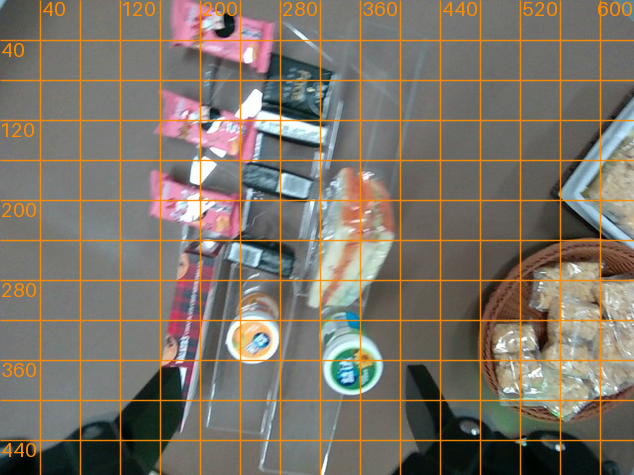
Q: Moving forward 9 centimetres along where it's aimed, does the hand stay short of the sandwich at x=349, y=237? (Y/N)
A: Y
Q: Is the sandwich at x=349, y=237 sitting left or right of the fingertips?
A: right
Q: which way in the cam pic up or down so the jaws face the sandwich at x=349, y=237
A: up
